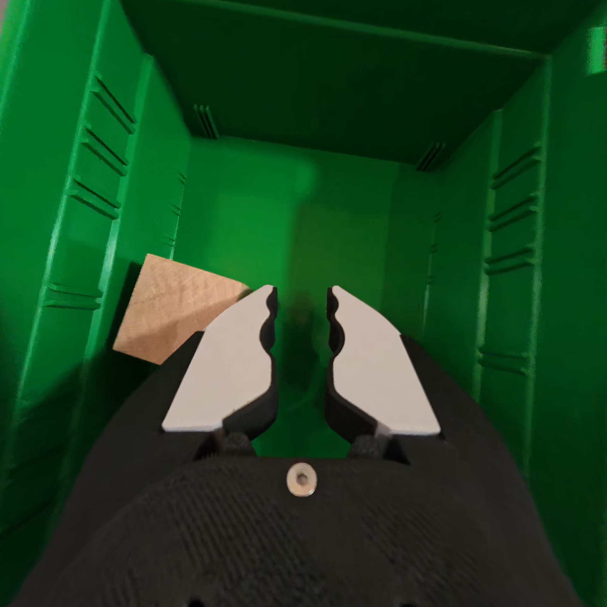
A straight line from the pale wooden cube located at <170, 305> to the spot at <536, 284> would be 164 mm long.
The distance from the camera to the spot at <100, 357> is 130 mm.
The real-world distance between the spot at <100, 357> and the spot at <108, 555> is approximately 116 mm.
